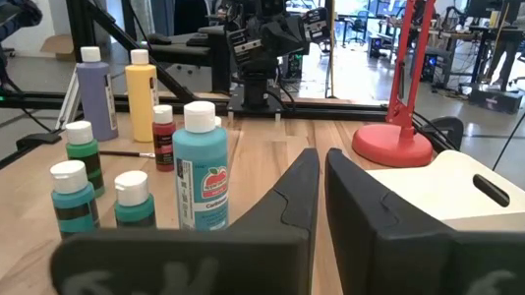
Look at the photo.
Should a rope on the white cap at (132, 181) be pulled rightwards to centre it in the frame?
yes
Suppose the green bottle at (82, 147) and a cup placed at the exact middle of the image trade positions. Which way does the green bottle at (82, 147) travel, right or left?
right
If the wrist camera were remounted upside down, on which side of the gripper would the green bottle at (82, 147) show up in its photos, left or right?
right
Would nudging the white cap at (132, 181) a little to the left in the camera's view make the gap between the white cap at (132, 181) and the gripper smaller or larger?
larger
